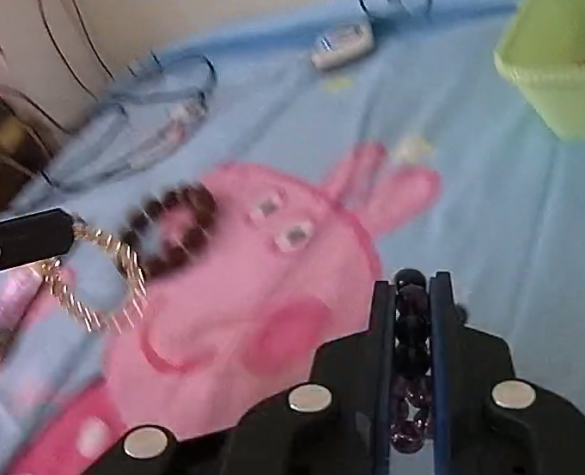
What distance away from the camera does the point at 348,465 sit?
0.233 ft

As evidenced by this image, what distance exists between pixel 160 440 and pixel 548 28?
1.104ft

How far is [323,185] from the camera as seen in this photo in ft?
1.109

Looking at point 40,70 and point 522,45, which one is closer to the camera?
point 522,45

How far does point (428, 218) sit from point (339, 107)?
172mm

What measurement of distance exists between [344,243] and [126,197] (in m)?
0.265

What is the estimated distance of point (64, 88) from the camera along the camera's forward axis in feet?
2.731

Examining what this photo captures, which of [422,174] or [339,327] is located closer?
[339,327]

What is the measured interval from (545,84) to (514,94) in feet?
0.304

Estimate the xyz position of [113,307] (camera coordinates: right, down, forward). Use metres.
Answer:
(-0.126, 0.050, 0.354)

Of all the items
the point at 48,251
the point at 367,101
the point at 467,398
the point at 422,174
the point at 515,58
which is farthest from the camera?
the point at 367,101

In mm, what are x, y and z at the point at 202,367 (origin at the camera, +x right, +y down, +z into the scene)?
(-49, 68, 270)

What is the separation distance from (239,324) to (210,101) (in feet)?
1.127

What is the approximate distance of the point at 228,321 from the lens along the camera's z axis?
287 mm

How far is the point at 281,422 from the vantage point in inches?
2.97

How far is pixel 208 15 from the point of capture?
651mm

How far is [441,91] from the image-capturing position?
13.90 inches

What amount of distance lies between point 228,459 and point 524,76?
224 mm

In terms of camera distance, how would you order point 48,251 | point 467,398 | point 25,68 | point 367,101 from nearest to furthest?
point 467,398 < point 48,251 < point 367,101 < point 25,68

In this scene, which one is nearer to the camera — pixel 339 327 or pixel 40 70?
pixel 339 327

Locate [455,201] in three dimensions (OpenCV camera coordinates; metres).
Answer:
(0.085, -0.018, 0.267)

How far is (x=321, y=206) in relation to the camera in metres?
0.321

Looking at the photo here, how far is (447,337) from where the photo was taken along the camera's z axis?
0.093 meters
